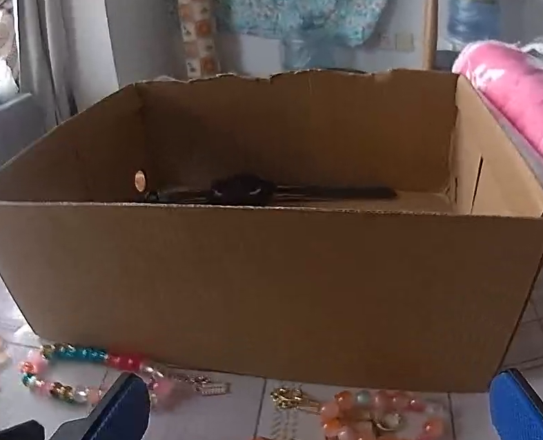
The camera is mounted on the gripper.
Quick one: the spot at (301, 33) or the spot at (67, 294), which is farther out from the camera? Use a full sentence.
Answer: Of the pair the spot at (67, 294) and the spot at (301, 33), the one farther out is the spot at (301, 33).
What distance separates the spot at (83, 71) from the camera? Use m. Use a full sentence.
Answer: The scene depth at the spot at (83, 71) is 1.736 m.
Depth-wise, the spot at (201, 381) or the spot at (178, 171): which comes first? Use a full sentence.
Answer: Comparing how far the spot at (201, 381) and the spot at (178, 171) are from the camera, the nearer is the spot at (201, 381).
